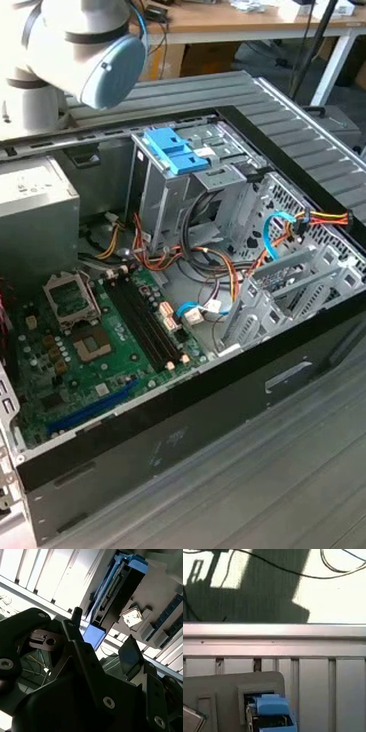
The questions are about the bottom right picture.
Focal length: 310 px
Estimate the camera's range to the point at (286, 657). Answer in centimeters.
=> Looks like 33.3 centimeters.
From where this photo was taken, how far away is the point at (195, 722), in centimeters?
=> Maybe 29.6 centimeters.
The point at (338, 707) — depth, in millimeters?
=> Somewhere near 330 millimeters.
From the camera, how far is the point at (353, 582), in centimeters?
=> Its depth is about 123.7 centimeters.
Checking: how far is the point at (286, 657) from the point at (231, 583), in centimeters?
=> Straight line: 91.2 centimeters.
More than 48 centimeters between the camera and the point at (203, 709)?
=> No.
